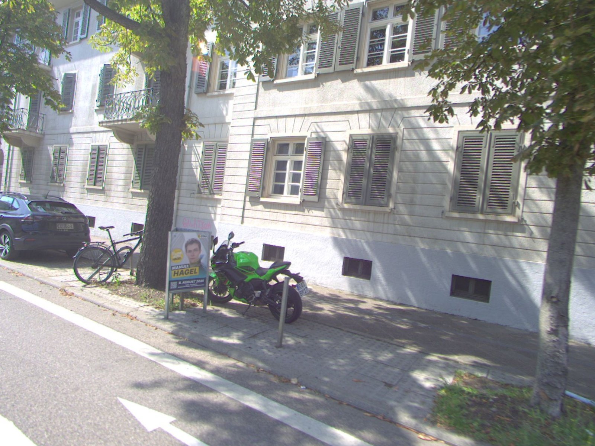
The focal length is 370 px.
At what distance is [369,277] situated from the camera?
895cm

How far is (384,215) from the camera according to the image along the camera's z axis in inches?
343

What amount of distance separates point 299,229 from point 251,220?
168 centimetres

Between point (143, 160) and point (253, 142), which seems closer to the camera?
point (253, 142)

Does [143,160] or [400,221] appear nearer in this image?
[400,221]

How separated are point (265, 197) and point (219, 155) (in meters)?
2.65

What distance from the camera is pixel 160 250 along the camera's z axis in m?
6.65

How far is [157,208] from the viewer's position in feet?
21.7

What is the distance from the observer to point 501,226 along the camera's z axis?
7.43 metres

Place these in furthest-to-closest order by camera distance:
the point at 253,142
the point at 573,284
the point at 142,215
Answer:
the point at 142,215 → the point at 253,142 → the point at 573,284

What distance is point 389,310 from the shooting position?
24.6 ft

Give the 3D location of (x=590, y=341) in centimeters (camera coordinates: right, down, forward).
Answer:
(524, 205, 649)

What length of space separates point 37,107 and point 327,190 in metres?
17.8

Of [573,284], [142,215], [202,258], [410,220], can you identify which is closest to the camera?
[573,284]

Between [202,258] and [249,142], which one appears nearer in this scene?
[202,258]

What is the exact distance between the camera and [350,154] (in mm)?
9278

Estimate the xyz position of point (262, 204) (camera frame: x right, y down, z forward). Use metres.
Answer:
(-1.01, -0.51, 10.66)

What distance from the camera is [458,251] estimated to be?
7796 mm

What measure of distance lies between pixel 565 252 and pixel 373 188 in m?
5.54

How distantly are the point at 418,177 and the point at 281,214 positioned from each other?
382 cm

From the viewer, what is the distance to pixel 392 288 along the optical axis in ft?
27.6

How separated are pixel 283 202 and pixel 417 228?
372 cm

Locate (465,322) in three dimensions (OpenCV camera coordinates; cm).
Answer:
(328, 187, 709)
